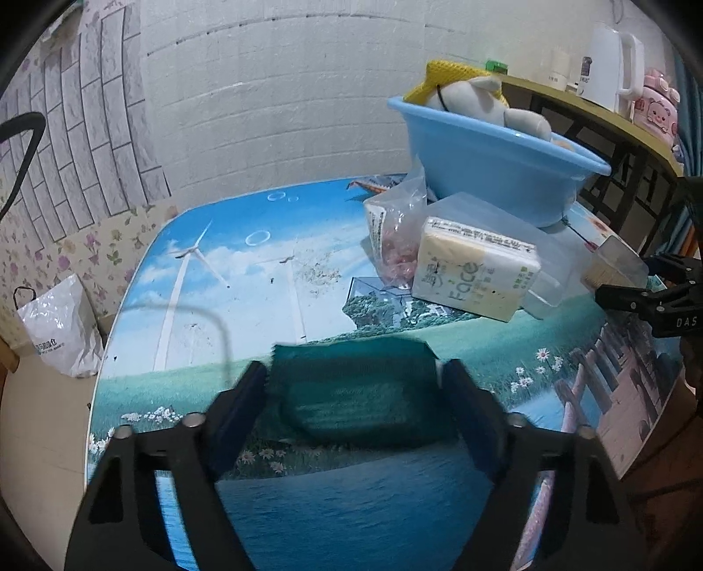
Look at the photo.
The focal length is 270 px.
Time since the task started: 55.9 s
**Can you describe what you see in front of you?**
Your black gripper fingers are around a dark green cloth-like item on a table printed with a windmill landscape, with a basin, plastic packaging and other household items behind it.

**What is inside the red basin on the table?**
The basin is blue; it holds a soft toy.

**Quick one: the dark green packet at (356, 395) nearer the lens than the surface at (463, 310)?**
Yes

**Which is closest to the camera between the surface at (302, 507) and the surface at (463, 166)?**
surface at (302, 507)

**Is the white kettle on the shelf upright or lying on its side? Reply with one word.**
Upright

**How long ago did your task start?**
55.9 seconds ago

